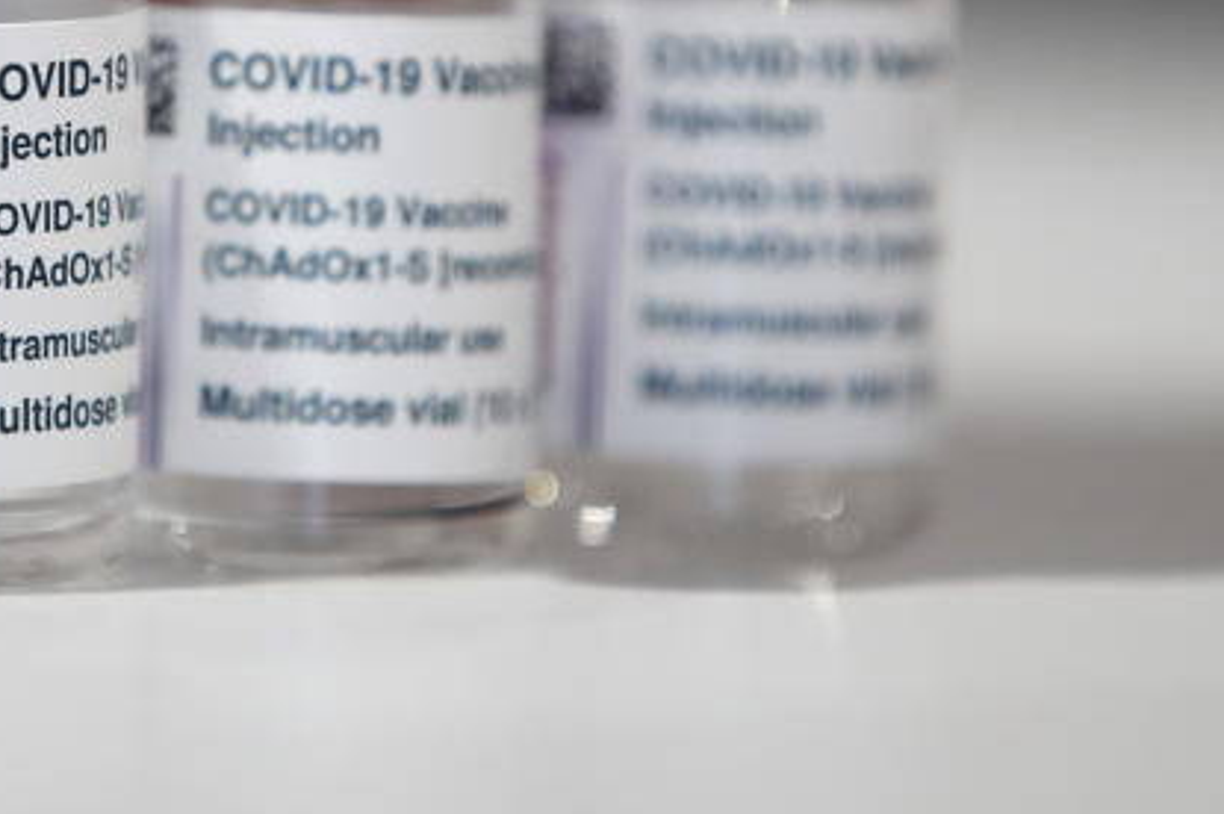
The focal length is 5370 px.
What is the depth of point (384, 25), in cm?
27.0
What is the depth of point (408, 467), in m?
0.273
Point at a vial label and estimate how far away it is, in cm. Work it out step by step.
Pixel: (346, 243)
Edges: (340, 19), (352, 479)
Apparent span = √((352 − 340)² + (479 − 19)²) = 460 px
True span ≈ 2.3 cm
Distance from the camera = focal length × true span ÷ apparent span = 5370 × 2.3 ÷ 460 = 26.8 cm
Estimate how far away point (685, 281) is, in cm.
28.6
